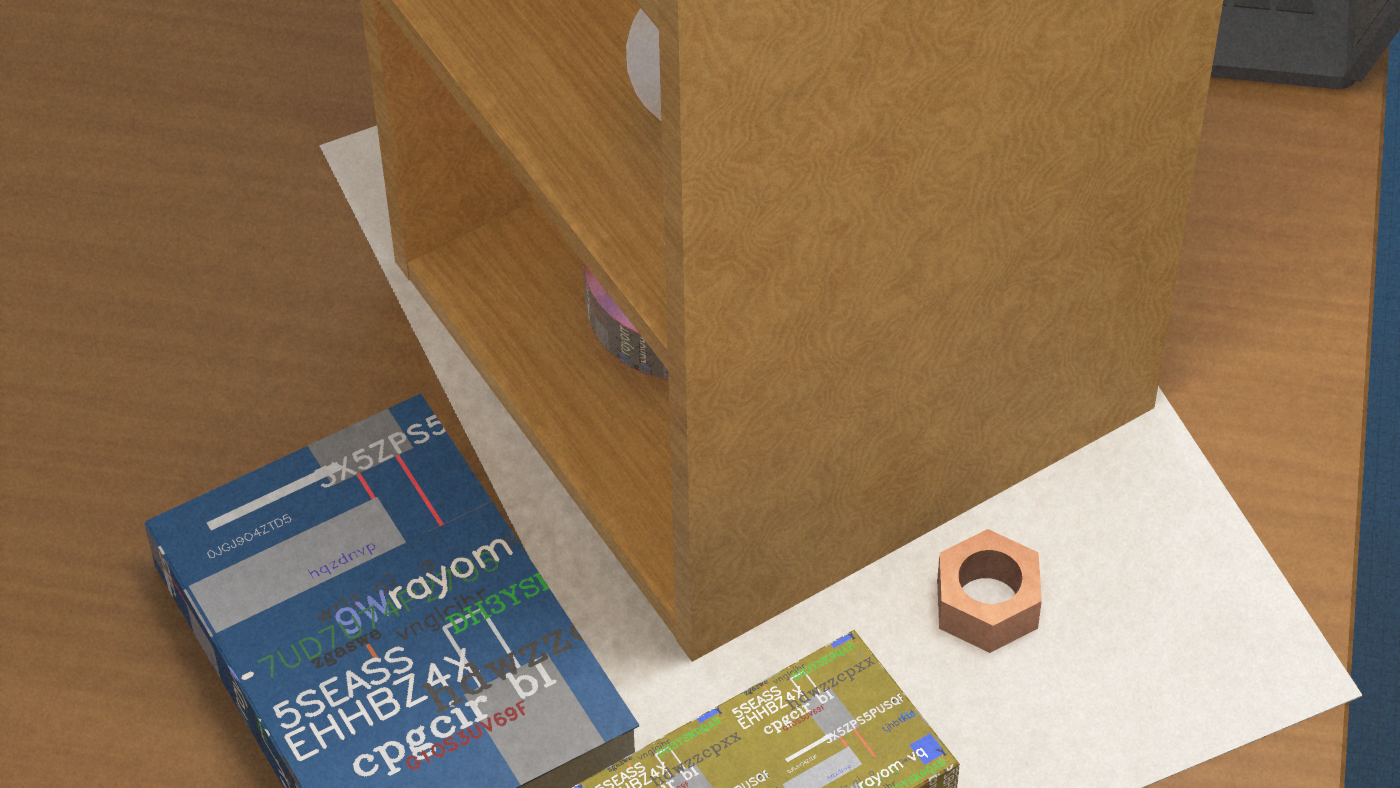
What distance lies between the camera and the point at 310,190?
1474mm

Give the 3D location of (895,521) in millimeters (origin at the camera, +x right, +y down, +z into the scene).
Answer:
(76, 50, 1346)

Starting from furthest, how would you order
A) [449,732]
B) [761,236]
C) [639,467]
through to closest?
[639,467] > [449,732] > [761,236]

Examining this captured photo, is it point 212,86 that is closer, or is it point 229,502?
point 229,502

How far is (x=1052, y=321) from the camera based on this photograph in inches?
51.21

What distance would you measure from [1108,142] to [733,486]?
0.602 ft

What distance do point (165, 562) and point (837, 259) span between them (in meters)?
0.31

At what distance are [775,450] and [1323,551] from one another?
24.9cm

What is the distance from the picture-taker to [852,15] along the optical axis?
108.3cm

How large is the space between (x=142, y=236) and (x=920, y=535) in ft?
1.18

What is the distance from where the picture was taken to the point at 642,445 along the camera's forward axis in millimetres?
1380

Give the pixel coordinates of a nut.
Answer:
(990,564)

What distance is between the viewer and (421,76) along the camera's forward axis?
1.35m

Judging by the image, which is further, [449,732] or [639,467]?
[639,467]

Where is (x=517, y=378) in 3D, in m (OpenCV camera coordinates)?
(-0.074, -0.006, 1.400)

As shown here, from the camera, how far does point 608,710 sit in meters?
1.28

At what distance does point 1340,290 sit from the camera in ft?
4.72

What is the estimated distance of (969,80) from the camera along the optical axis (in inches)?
45.20
